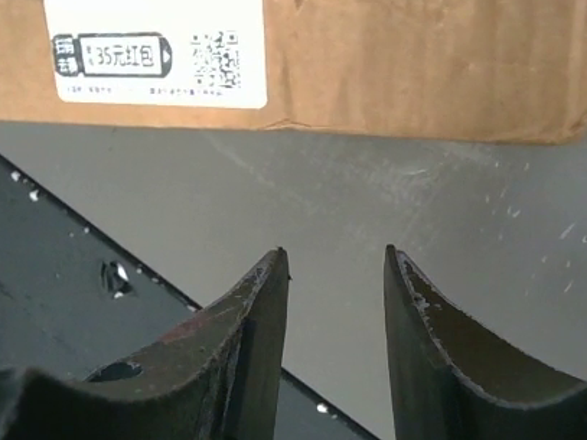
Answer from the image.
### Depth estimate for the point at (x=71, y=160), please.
11.7 inches

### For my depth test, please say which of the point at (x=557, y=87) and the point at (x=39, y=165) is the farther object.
the point at (x=39, y=165)

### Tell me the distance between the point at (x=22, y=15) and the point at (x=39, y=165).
5.3 inches

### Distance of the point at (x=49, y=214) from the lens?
12.1 inches

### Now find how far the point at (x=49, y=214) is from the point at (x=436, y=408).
11.0 inches

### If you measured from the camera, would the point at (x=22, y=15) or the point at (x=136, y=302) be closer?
the point at (x=22, y=15)

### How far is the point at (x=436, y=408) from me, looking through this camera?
2.8 inches

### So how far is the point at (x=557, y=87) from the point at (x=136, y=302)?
8.9 inches

